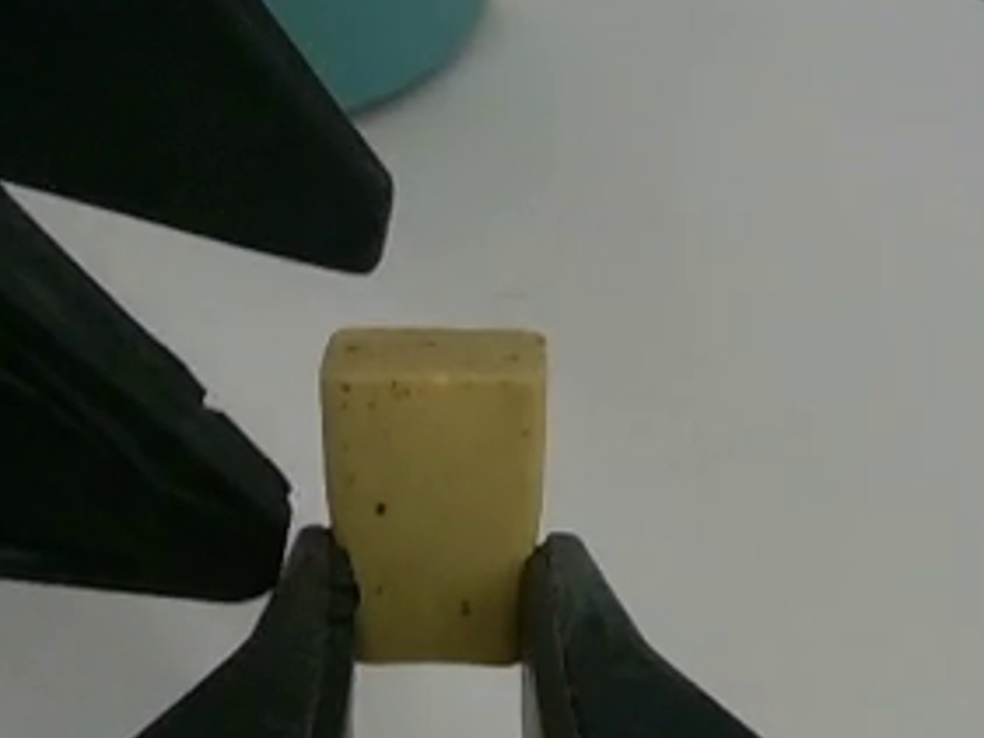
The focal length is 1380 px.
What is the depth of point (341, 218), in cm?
15.9
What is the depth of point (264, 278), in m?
0.481
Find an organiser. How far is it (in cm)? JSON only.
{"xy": [383, 5], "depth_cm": 46.6}
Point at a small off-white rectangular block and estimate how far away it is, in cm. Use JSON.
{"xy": [435, 414], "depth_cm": 12.9}
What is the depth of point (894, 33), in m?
0.511
